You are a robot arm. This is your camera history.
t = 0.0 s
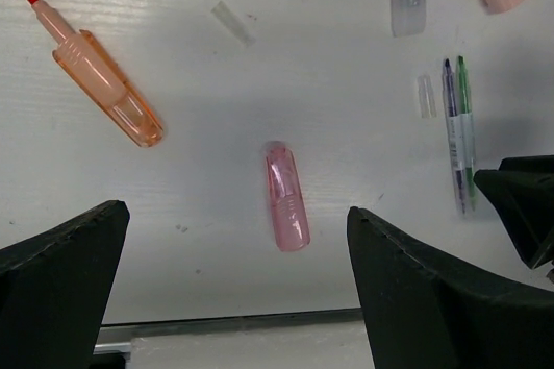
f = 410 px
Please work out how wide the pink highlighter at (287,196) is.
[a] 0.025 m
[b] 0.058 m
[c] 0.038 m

a

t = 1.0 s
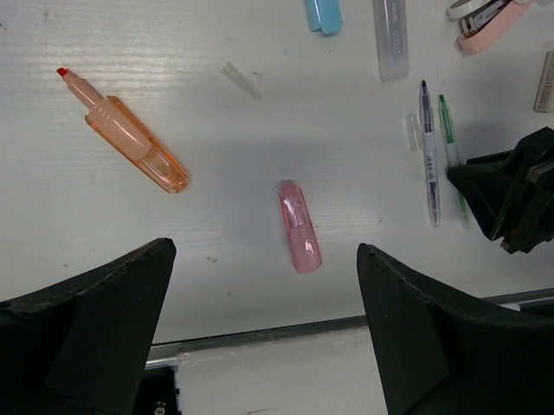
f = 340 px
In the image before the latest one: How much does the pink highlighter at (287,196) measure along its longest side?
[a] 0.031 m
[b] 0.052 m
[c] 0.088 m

c

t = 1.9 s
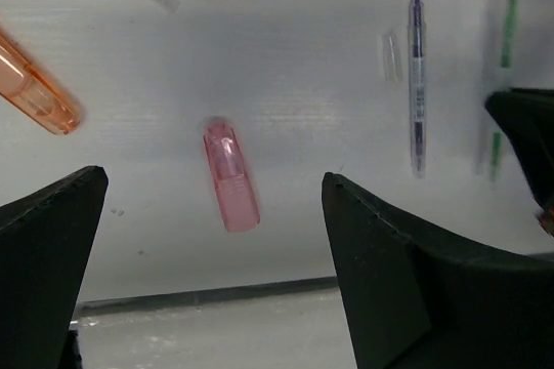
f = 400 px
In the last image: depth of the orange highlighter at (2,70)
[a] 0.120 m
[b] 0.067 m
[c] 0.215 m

c

